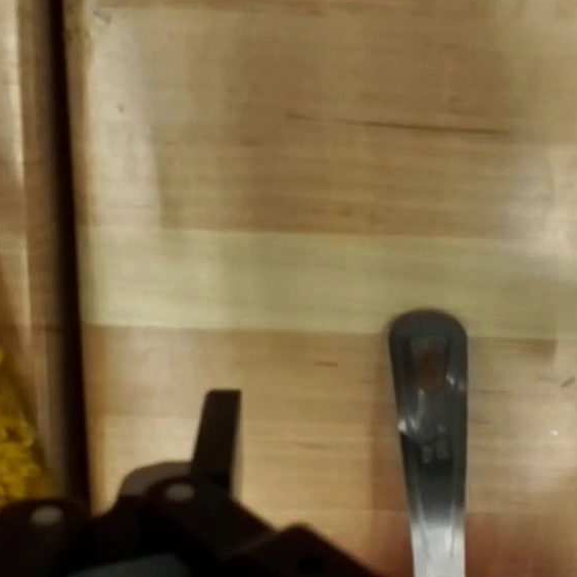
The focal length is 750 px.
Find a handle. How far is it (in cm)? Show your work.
Location: (432, 438)
Edges: (401, 450), (466, 450)
Size in the image = 466 - 401 = 65 px
Real size ≈ 1.7 cm
Distance = focal length × real size / size in the image = 750 × 1.7 / 65 = 19.6 cm
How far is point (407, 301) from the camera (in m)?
0.196
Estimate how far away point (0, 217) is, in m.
0.188
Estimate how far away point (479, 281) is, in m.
0.195
